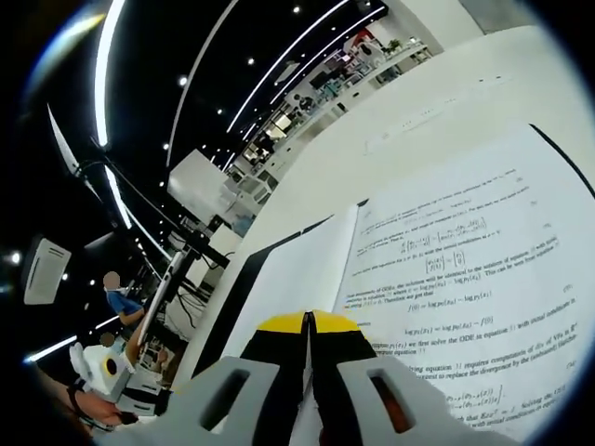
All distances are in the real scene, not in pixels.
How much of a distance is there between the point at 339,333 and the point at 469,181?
12.6 centimetres

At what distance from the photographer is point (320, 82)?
442.3cm

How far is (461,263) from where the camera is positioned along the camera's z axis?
76mm

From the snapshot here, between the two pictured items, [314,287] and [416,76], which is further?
[416,76]

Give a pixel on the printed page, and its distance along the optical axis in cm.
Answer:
[466, 278], 6.9 cm

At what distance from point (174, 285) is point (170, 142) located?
3985 millimetres

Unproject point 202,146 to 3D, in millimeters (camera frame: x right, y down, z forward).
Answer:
(-2820, -2233, 4541)

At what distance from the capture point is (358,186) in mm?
239

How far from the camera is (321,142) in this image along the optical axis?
26.71 inches

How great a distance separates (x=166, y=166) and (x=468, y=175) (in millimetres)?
5076

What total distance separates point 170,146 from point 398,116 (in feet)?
14.101

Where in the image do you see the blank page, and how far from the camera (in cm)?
(280, 287), 21.3 cm

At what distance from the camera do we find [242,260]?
0.437 metres

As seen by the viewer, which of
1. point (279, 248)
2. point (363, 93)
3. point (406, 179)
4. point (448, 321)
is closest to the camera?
point (448, 321)

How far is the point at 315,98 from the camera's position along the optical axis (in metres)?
4.744

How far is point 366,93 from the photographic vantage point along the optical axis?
1.623 m

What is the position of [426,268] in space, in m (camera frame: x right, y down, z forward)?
(0.067, 0.023, 0.092)

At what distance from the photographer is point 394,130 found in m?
0.263

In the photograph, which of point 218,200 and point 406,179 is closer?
point 406,179
